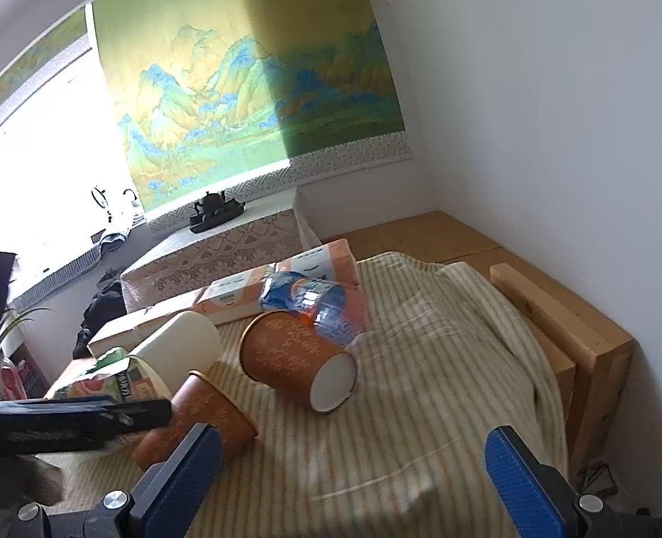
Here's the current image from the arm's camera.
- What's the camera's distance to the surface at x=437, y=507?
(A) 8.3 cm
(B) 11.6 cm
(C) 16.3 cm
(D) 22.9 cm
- C
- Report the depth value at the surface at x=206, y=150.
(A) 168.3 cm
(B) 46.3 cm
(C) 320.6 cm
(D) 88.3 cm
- A
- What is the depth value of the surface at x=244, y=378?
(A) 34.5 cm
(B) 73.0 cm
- A
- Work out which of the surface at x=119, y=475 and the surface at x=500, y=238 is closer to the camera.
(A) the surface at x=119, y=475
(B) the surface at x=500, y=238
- A
